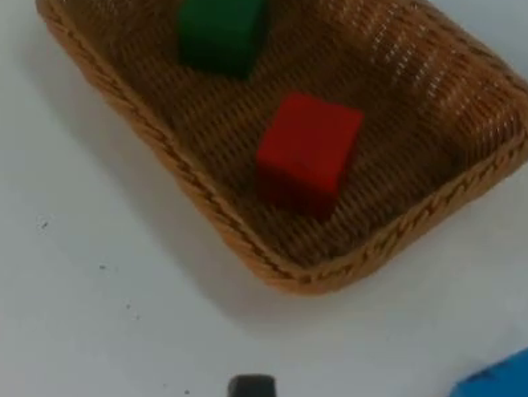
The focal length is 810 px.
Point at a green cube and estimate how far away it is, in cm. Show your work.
Pixel: (223, 19)
Endpoints: (180, 12), (266, 29)
Size in pixels = √((266 − 180)² + (29 − 12)²) = 88 px
True size ≈ 6.0 cm
Distance = focal length × true size ÷ size in pixels = 810 × 6.0 ÷ 88 = 55.2 cm
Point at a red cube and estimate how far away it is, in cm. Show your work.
Pixel: (305, 149)
Endpoints: (286, 208), (322, 100)
Size in pixels = √((322 − 286)² + (208 − 100)²) = 114 px
True size ≈ 6.8 cm
Distance = focal length × true size ÷ size in pixels = 810 × 6.8 ÷ 114 = 48.3 cm
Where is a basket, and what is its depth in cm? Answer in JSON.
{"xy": [457, 120], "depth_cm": 51.2}
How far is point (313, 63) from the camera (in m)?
0.560
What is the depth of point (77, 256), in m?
0.506
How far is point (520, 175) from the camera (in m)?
0.518
